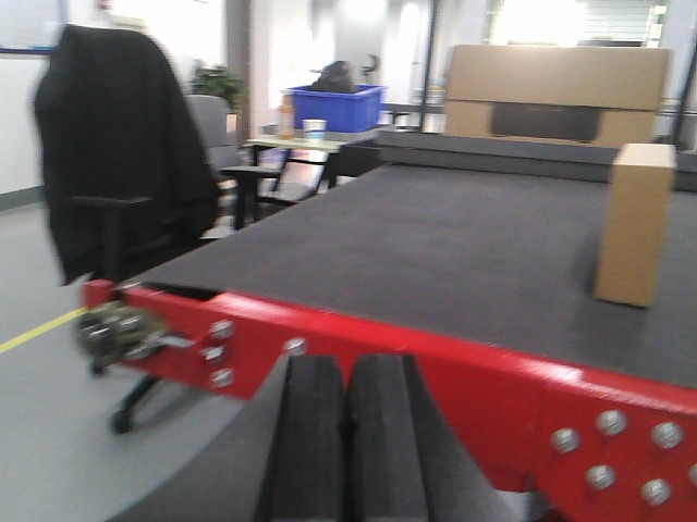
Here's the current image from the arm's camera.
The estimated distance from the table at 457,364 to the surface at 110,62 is 1433 millimeters.
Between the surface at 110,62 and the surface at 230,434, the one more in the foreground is the surface at 230,434.
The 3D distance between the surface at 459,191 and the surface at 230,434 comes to 1048 millimeters.
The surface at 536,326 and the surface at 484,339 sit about 64 millimeters from each other.
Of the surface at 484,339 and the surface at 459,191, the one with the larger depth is the surface at 459,191.
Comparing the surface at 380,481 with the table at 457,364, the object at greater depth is the table at 457,364.
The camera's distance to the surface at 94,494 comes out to 1461 millimeters.
